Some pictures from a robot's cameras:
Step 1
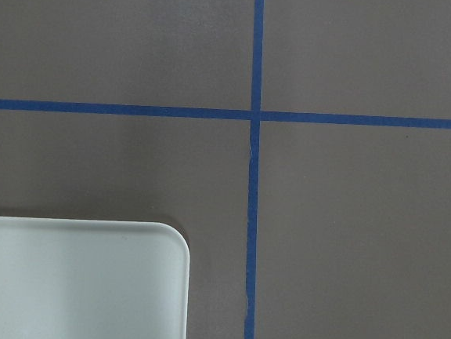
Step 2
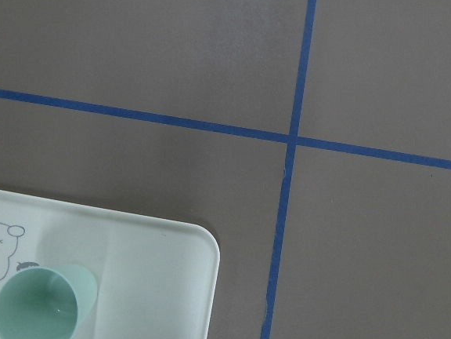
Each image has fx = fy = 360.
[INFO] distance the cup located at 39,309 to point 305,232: 299 millimeters
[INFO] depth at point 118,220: 404 millimeters
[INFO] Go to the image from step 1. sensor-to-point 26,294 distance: 348 millimeters
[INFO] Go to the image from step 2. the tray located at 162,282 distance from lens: 399 millimeters
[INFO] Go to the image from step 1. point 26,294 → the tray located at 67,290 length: 40 millimeters
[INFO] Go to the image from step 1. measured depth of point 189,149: 370 millimeters
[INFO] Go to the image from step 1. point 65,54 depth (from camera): 363 millimeters
